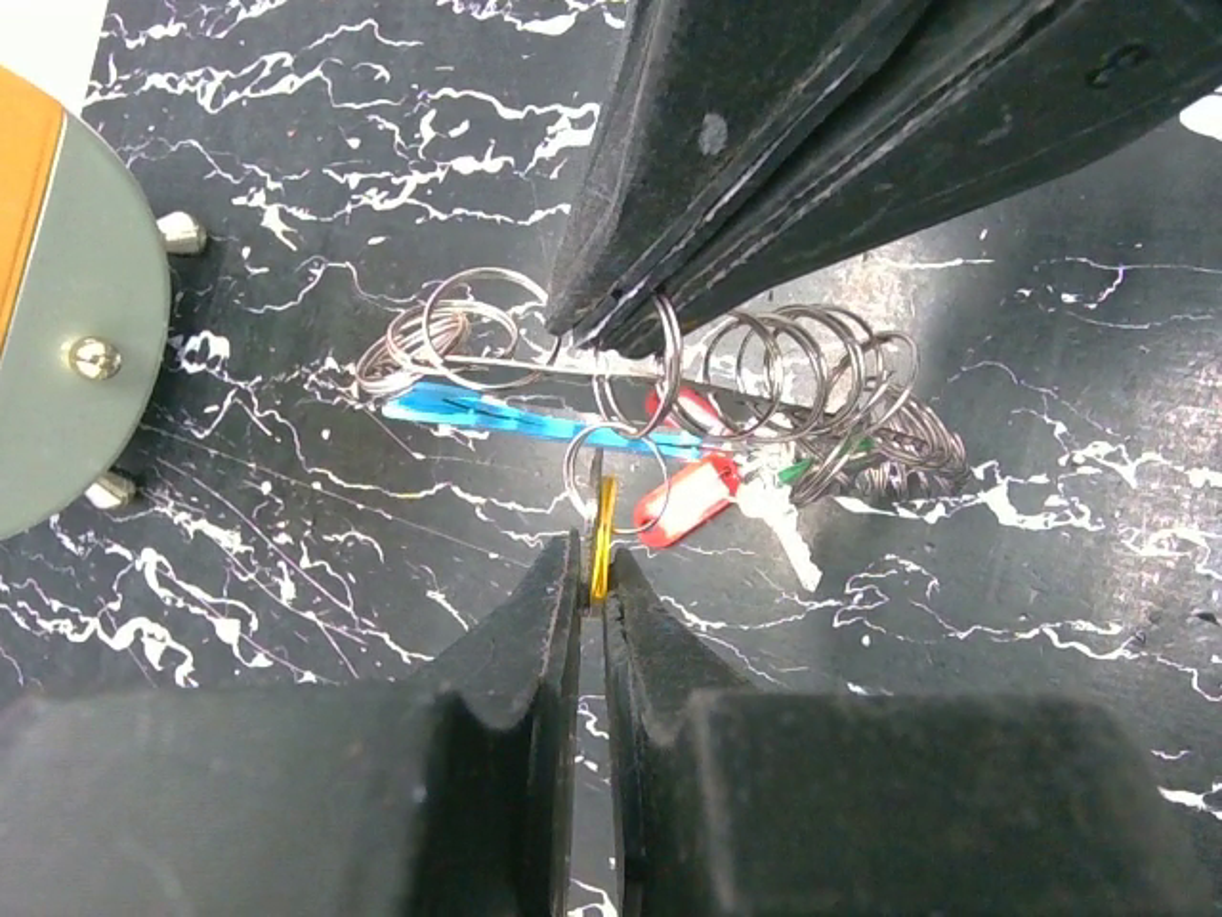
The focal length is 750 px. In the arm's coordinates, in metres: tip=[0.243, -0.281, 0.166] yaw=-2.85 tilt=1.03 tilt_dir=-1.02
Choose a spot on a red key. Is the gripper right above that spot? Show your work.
Red key: at (701, 488)
Where the gripper would land: (749, 553)
Gap right in the image ≈ -0.018 m
Gap up in the image ≈ 0.025 m
Image right, in the arm's axes = (cos(yaw), sin(yaw)) = (cos(-2.85), sin(-2.85)) = (-0.958, -0.287)
Image up, in the arm's axes = (-sin(yaw), cos(yaw)) = (0.287, -0.958)
Move = gap right * image right + gap up * image up = -0.018 * (-0.958, -0.287) + 0.025 * (0.287, -0.958) = (0.024, -0.019) m
New position = tip + move = (0.243, -0.281) + (0.024, -0.019) = (0.267, -0.300) m
Length of the move = sqrt(0.024^2 + (-0.019)^2) = 0.031 m
Lined up (within 0.02 m)? 0.031 >= 0.02, so no
